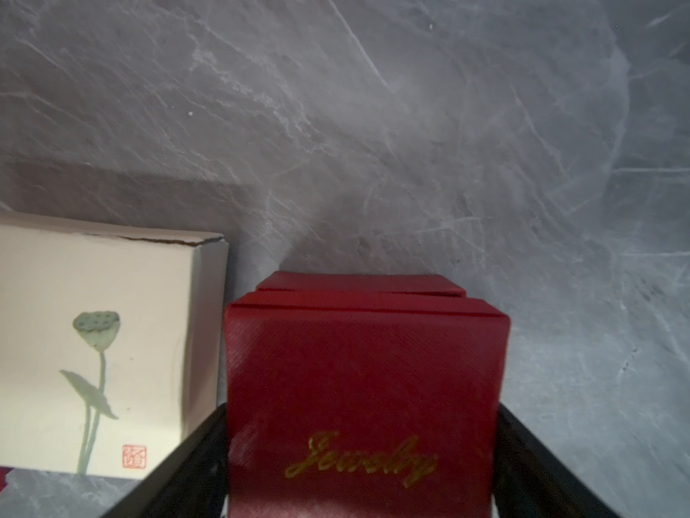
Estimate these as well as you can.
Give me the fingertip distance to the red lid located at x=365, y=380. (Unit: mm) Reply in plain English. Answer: Straight-line range from the fingertips to the red lid located at x=365, y=380: 19 mm.
